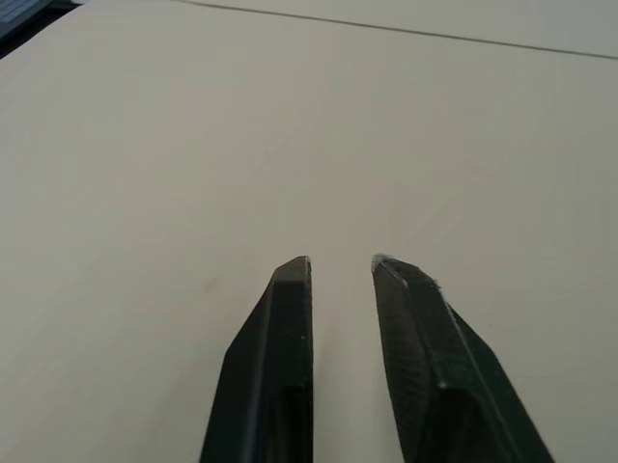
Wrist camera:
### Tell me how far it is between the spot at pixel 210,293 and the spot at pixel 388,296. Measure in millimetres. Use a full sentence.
The real-world distance between the spot at pixel 210,293 and the spot at pixel 388,296 is approximately 83 mm.

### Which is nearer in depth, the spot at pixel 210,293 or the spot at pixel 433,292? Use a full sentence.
Comparing the spot at pixel 210,293 and the spot at pixel 433,292, the smaller distance from the camera belongs to the spot at pixel 433,292.

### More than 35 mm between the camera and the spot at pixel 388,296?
yes

